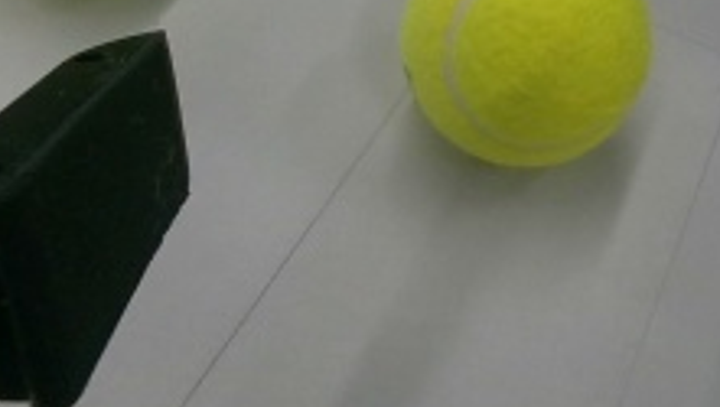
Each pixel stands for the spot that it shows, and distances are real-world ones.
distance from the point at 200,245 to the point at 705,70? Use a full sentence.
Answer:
The distance separating the point at 200,245 and the point at 705,70 is roughly 170 mm.
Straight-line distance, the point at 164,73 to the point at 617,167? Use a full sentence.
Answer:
Measured point to point, the point at 164,73 and the point at 617,167 are 152 mm apart.
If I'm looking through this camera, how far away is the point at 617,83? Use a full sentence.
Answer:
The point at 617,83 sits 163 mm from the camera.
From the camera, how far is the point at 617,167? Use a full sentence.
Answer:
In this image, the depth of the point at 617,167 is roughly 206 mm.
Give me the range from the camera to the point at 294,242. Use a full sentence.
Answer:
As far as I can tell, the point at 294,242 is 195 mm from the camera.
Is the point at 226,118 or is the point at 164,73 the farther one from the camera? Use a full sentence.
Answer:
Between the point at 164,73 and the point at 226,118, the one that lies farther from the camera is the point at 226,118.
